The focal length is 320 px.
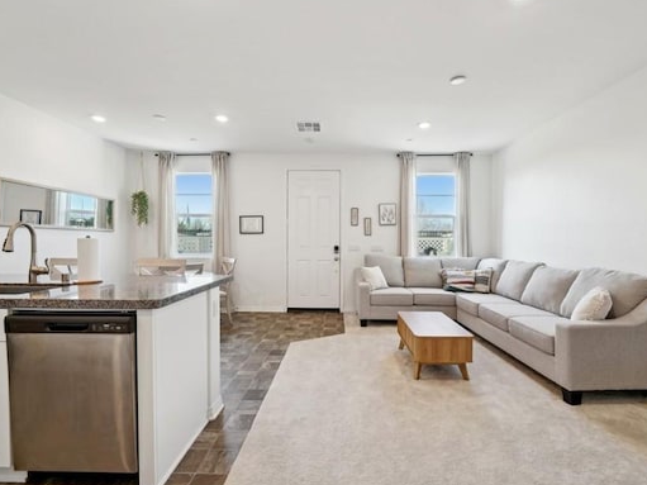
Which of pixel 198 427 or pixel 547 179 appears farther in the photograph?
pixel 547 179

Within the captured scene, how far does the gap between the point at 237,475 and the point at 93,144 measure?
488cm

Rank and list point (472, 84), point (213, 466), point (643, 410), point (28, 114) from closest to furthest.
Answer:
point (213, 466) < point (643, 410) < point (472, 84) < point (28, 114)

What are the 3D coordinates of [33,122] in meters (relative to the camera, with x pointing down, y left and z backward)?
(-1.36, 3.24, -3.71)

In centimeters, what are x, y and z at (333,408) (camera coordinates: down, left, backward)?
(119, -8, -229)

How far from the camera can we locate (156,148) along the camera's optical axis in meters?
5.31

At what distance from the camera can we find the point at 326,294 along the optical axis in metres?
5.45

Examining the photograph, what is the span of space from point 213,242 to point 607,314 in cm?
508

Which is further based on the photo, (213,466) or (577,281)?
(577,281)

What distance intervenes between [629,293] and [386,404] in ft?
7.04

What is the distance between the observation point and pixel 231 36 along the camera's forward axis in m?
2.27

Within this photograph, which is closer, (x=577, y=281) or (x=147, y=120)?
(x=577, y=281)

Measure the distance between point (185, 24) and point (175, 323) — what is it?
196cm

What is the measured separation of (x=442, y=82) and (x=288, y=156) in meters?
3.14

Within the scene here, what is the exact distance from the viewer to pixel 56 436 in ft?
5.34

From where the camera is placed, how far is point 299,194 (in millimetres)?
5455

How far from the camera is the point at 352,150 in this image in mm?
5121

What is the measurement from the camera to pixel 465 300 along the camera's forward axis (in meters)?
4.03

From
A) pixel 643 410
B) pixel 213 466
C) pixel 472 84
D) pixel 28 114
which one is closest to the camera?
pixel 213 466

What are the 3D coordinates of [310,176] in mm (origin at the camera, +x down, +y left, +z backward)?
(-1143, 195, -5429)

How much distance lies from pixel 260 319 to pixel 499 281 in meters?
3.55

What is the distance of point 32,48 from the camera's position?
8.25 ft

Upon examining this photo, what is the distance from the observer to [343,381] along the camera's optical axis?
272cm
